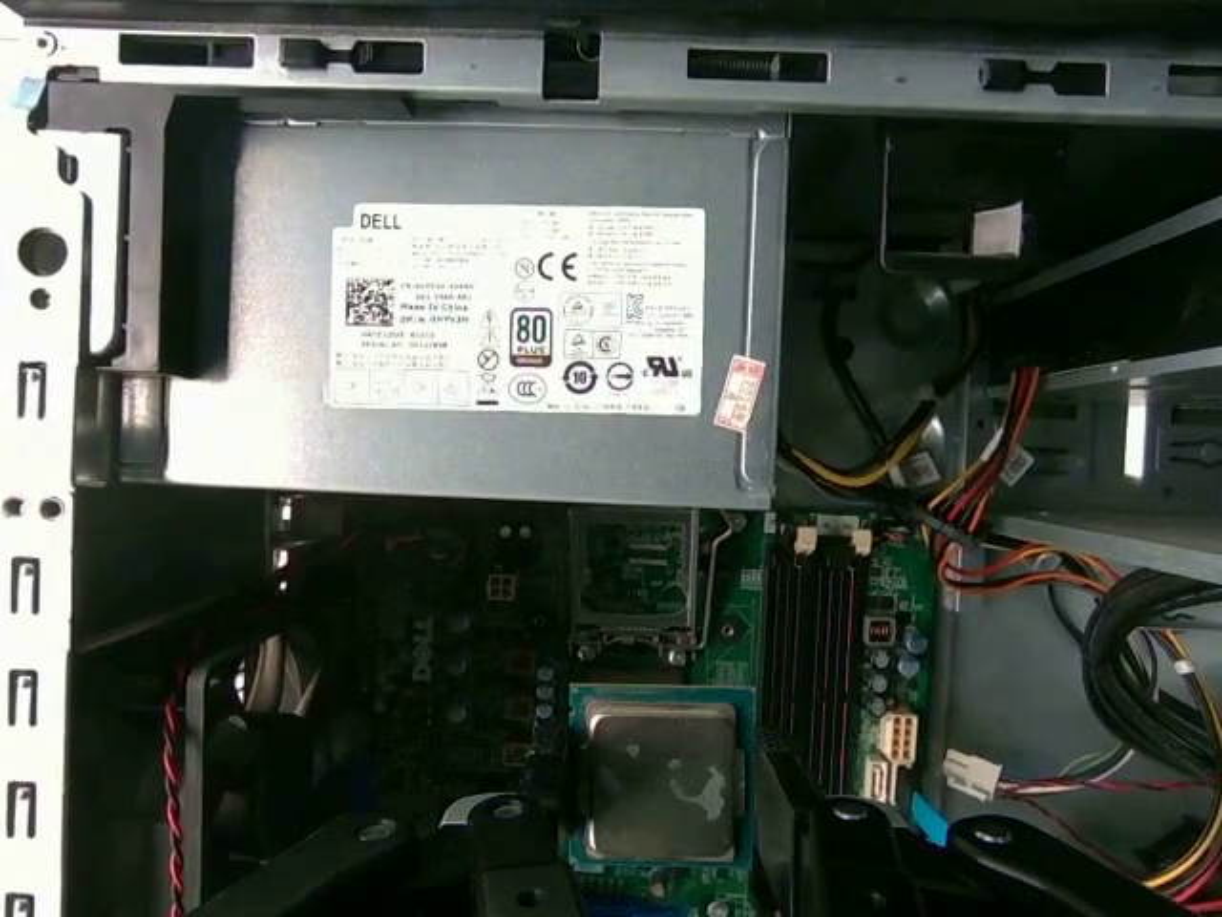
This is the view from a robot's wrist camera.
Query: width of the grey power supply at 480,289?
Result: 7.9 cm
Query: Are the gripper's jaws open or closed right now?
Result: The jaws are apart, with the square processor chip between them.
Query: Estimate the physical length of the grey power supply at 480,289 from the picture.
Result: 11.5 cm
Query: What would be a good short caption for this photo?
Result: Robot gripper inside a Dell desktop computer
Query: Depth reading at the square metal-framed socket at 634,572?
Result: 29.7 cm
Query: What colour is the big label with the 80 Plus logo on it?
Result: The label is white.
